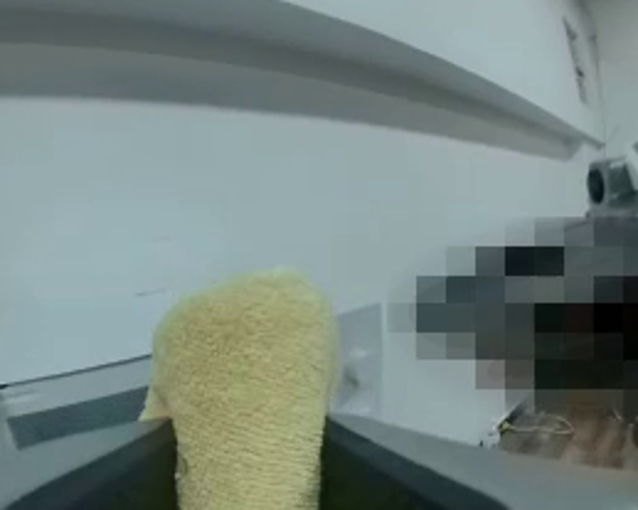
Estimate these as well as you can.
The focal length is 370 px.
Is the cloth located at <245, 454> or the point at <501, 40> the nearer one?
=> The cloth located at <245, 454>, it seems.
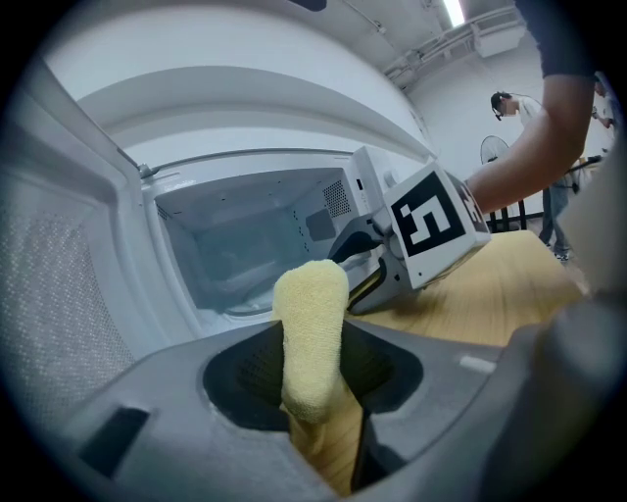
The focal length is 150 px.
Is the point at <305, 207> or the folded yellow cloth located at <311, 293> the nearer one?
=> The folded yellow cloth located at <311, 293>, it seems.
